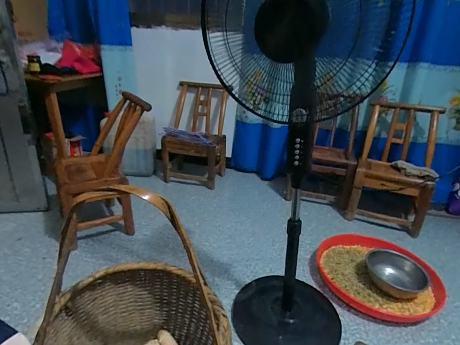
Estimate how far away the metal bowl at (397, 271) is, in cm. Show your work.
Edges: (366, 254), (425, 290)
Real span ~ 27.3 cm
Span in the image = sqrt((425 - 366)**2 + (290 - 254)**2) = 69 px
Focal length ~ 290 px
Depth = focal length * real span / span in the image = 290 * 27.3 / 69 = 114.7 cm
